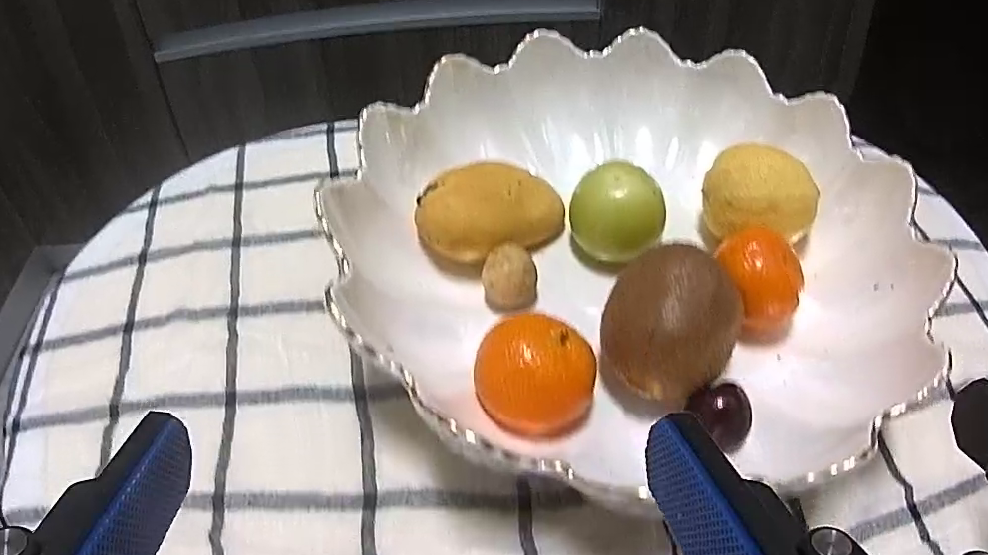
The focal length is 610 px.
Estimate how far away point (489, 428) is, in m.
0.22
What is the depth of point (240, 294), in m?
0.32
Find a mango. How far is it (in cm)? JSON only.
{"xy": [489, 213], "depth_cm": 28.2}
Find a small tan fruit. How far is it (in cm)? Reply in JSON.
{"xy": [508, 276], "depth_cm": 26.9}
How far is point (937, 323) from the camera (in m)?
0.25
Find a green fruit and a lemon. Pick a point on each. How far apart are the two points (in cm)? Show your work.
Green fruit: at (616, 211), depth ≈ 27.4 cm
Lemon: at (761, 193), depth ≈ 25.7 cm
Gap in the image plane ≈ 7.0 cm
Depth gap = 27.4 − 25.7 = 1.7 cm
Straight-line distance = √(gap in the image plane² + depth gap²) = √(7.0² + 1.7²) = 7.2 cm
